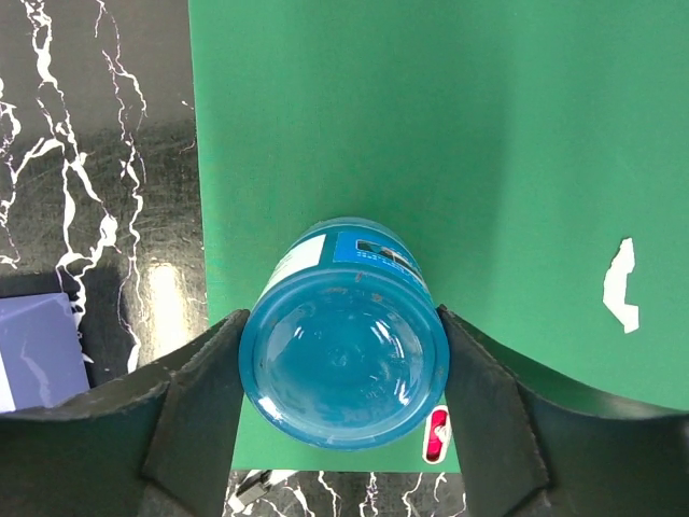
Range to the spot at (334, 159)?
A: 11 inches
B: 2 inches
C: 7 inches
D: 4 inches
C
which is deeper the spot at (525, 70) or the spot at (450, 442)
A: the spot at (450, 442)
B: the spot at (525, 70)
A
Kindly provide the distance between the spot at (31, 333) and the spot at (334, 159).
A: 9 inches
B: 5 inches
A
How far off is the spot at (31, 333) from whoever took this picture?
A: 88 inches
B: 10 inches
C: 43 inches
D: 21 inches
B
